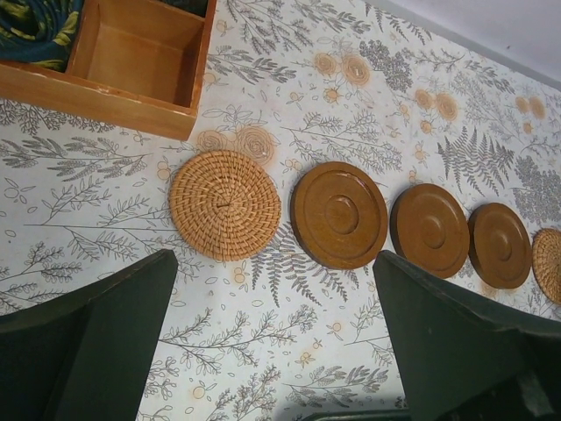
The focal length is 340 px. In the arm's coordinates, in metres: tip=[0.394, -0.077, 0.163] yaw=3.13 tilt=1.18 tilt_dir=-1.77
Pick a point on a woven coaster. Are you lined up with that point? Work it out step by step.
Woven coaster: at (224, 202)
Spot straight below the gripper: (202, 280)
Gap right in the picture ~ 0.013 m
Gap up in the picture ~ 0.067 m
Picture right, in the arm's axes = (cos(yaw), sin(yaw)) = (cos(3.13), sin(3.13)) = (-1.000, 0.012)
Picture up, in the arm's axes = (-sin(yaw), cos(yaw)) = (-0.012, -1.000)
Move = gap right * picture right + gap up * picture up = 0.013 * (-1.000, 0.012) + 0.067 * (-0.012, -1.000) = (-0.014, -0.067) m
New position = tip + move = (0.394, -0.077) + (-0.014, -0.067) = (0.380, -0.144) m
Length of the move = sqrt((-0.014)**2 + (-0.067)**2) = 0.068 m
Lined up (within 0.02 m)? 0.068 >= 0.02, so no
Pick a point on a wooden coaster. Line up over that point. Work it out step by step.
Wooden coaster: at (337, 205)
Spot straight below the gripper: (202, 280)
Gap right in the picture ~ 0.128 m
Gap up in the picture ~ 0.076 m
Picture right, in the arm's axes = (cos(yaw), sin(yaw)) = (cos(3.13), sin(3.13)) = (-1.000, 0.012)
Picture up, in the arm's axes = (-sin(yaw), cos(yaw)) = (-0.012, -1.000)
Move = gap right * picture right + gap up * picture up = 0.128 * (-1.000, 0.012) + 0.076 * (-0.012, -1.000) = (-0.129, -0.074) m
New position = tip + move = (0.394, -0.077) + (-0.129, -0.074) = (0.265, -0.151) m
Length of the move = sqrt((-0.129)**2 + (-0.074)**2) = 0.149 m
Already lined up (within 0.02 m)? 0.149 >= 0.02, so no
